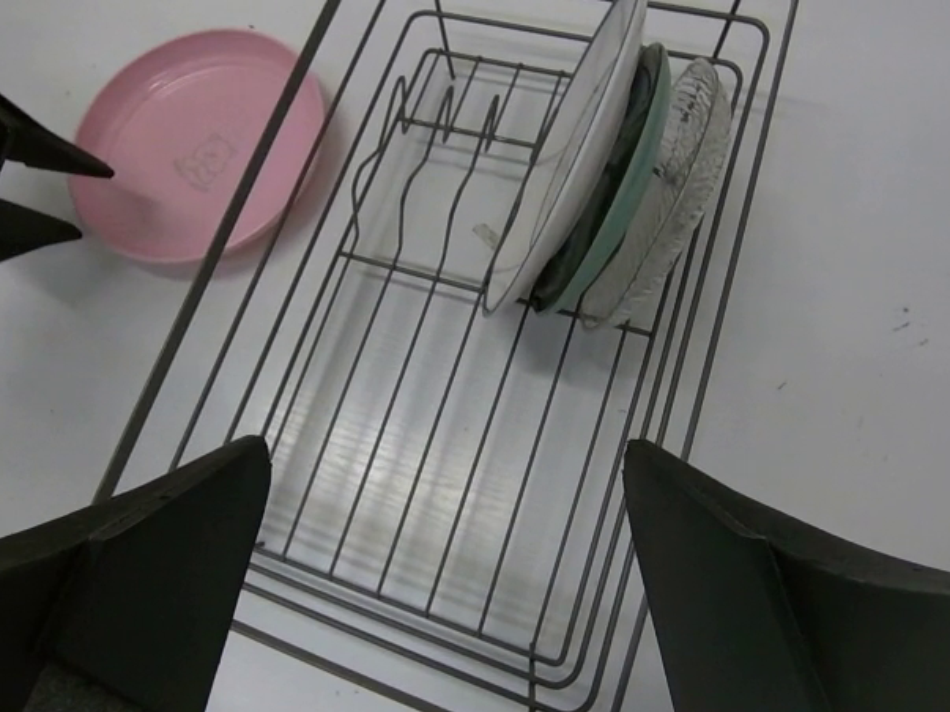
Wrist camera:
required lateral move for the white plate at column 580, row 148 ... right
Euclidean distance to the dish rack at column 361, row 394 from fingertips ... 25.8 cm
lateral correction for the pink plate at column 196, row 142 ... left
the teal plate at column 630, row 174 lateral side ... right
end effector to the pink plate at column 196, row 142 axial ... 35.6 cm
